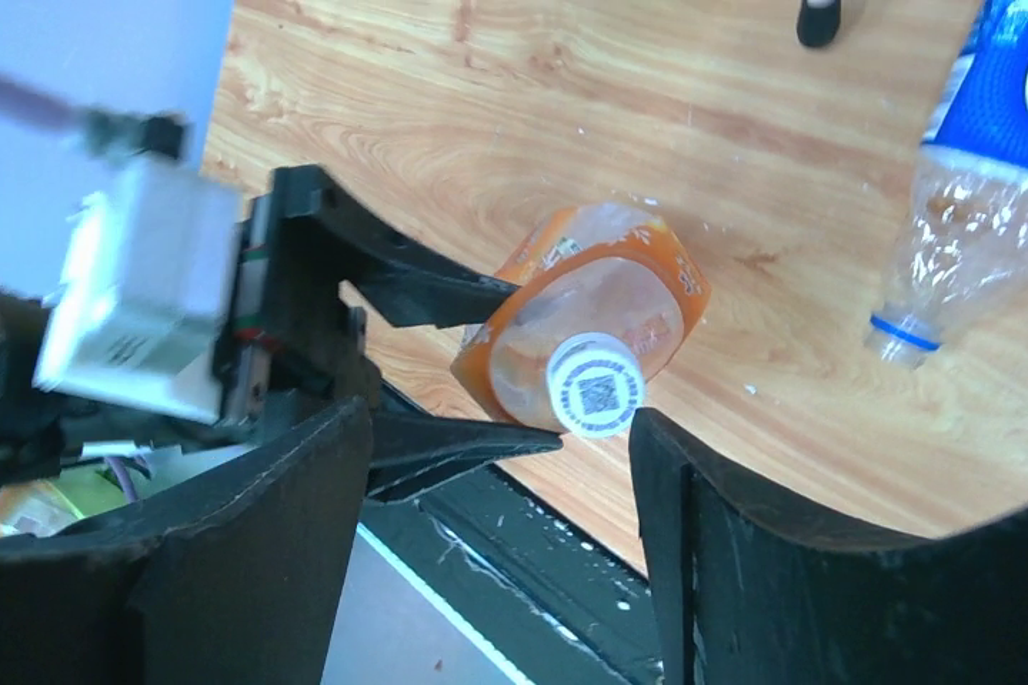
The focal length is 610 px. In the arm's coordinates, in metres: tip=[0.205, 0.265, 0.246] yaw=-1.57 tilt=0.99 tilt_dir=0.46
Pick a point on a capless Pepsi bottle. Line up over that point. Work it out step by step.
Capless Pepsi bottle: pixel (1023, 102)
Going straight down, the gripper lands at: (592, 393)
Error right in the image ≈ 0.113 m
Error up in the image ≈ 0.104 m
Image right, in the arm's axes = (cos(yaw), sin(yaw)) = (cos(-1.57), sin(-1.57)) = (0.001, -1.000)
Image up, in the arm's axes = (-sin(yaw), cos(yaw)) = (1.000, 0.001)
Move = error right * image right + error up * image up = 0.113 * (0.001, -1.000) + 0.104 * (1.000, 0.001) = (0.104, -0.113) m
Goal = tip + move = (0.205, 0.265) + (0.104, -0.113) = (0.309, 0.152) m
Distance to move = sqrt(0.104^2 + (-0.113)^2) = 0.154 m
Already lined up (within 0.02 m)? 0.154 >= 0.02, so no
